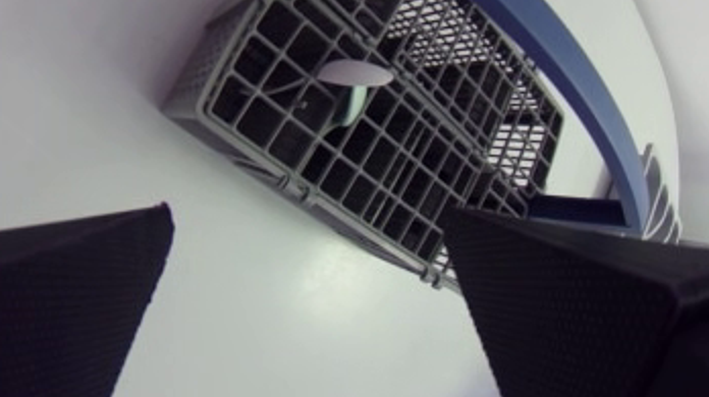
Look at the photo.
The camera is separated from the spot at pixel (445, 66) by 23.5 centimetres.
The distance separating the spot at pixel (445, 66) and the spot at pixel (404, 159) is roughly 5.4 centimetres.
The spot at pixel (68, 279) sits 6.4 centimetres from the camera.
